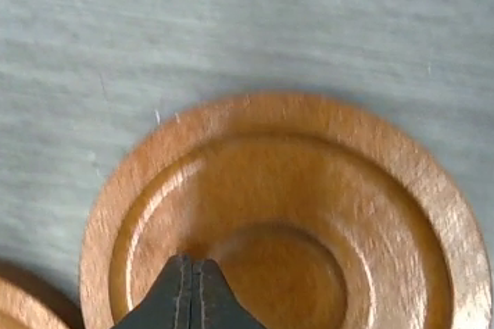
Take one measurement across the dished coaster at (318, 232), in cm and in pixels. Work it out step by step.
Actual size ≈ 10.0 cm
Edges: (90, 211), (480, 231)
Size in pixels = √((480 − 90)² + (231 − 211)²) = 391 px
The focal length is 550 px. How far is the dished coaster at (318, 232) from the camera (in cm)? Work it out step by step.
Distance = focal length × actual size / size in pixels = 550 × 10.0 / 391 = 14.1 cm
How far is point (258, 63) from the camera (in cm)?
14.6
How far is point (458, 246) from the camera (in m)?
0.132
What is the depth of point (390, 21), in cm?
13.6
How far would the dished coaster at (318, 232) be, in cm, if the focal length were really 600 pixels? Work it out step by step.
Distance = focal length × actual size / size in pixels = 600 × 10.0 / 391 = 15.3 cm
